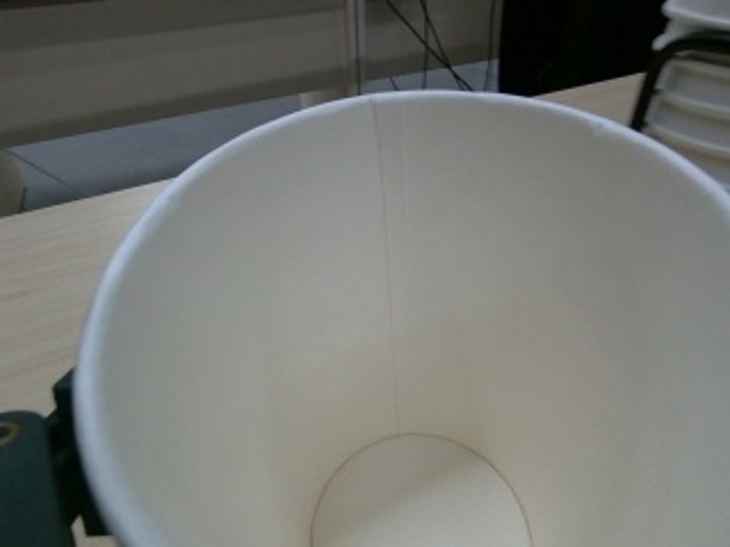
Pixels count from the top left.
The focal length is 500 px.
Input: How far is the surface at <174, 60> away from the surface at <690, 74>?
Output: approx. 1.49m
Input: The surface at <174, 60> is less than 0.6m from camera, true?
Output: no
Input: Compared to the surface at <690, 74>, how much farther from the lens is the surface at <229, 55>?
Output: approx. 1.27m
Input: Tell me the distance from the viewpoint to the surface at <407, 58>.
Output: approx. 1.67m
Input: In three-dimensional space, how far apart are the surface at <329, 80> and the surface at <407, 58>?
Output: approx. 0.28m
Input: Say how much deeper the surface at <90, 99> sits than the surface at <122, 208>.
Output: approx. 1.02m
